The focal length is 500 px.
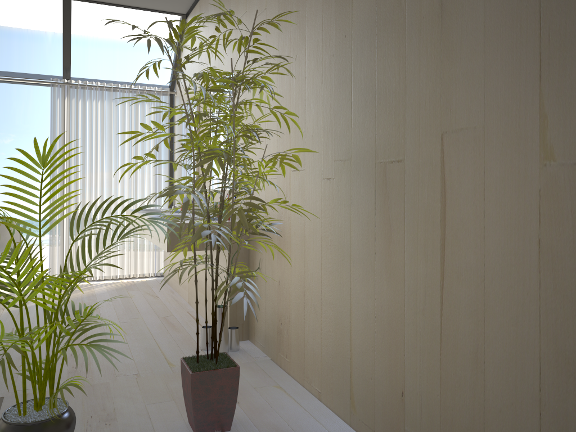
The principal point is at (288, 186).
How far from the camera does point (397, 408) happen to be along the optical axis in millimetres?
1781

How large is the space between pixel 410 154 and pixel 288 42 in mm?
1258

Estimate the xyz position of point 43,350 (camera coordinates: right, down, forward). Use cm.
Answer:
(-149, 100, 303)

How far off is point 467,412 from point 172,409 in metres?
1.33

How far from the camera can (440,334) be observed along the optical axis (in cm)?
158

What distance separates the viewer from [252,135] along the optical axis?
206 centimetres

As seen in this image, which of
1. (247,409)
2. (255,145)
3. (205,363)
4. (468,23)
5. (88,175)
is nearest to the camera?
(468,23)

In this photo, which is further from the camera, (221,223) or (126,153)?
(126,153)

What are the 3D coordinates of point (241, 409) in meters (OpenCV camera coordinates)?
(-0.21, 1.00, 2.23)

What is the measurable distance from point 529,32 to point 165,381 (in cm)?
226

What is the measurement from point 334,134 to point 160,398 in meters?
1.48

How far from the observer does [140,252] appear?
5409 millimetres

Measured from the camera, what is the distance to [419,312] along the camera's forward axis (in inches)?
66.0

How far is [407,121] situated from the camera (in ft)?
5.72

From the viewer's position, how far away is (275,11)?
2.87 m

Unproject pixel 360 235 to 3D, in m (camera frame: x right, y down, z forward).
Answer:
(0.30, 0.20, 2.02)

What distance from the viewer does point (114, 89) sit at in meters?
5.30

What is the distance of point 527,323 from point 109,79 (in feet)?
50.2

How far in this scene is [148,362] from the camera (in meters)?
2.83

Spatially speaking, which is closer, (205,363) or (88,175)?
(205,363)

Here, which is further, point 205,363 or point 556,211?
point 205,363

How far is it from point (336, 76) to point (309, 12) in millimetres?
469

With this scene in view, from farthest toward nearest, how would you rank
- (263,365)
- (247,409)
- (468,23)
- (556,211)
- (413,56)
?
(263,365)
(247,409)
(413,56)
(468,23)
(556,211)
